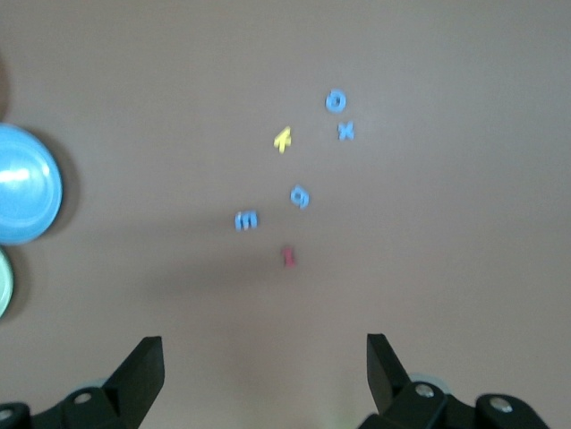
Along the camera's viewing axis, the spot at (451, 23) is 541 mm out.
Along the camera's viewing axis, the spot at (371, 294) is 616 mm out.
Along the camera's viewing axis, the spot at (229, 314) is 633 mm out.
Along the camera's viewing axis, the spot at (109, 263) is 626 mm out.
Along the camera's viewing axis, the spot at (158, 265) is 623 mm out.
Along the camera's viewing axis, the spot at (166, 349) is 648 mm out.
